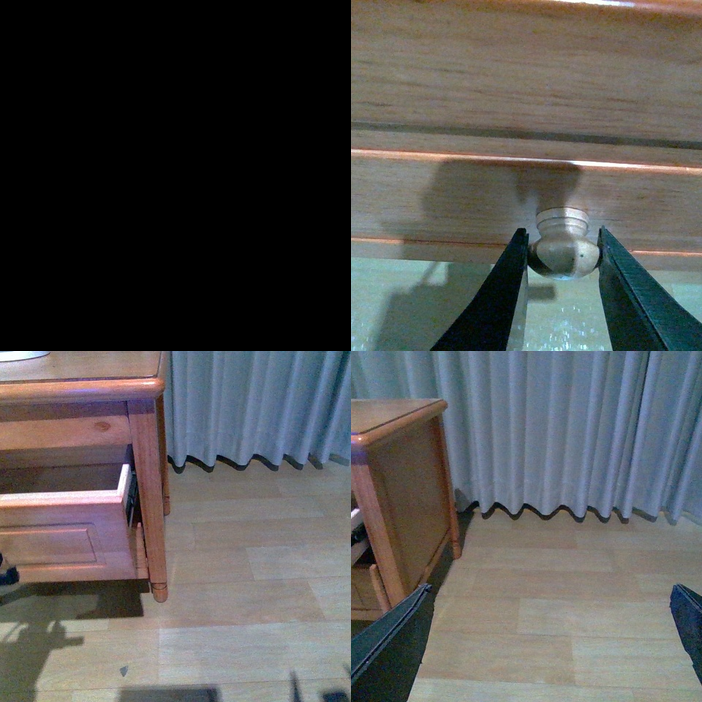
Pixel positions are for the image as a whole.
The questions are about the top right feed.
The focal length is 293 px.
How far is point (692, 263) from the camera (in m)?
0.153
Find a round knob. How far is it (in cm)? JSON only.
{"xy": [563, 254], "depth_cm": 8.6}
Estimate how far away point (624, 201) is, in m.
0.093
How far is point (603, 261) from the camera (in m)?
0.085
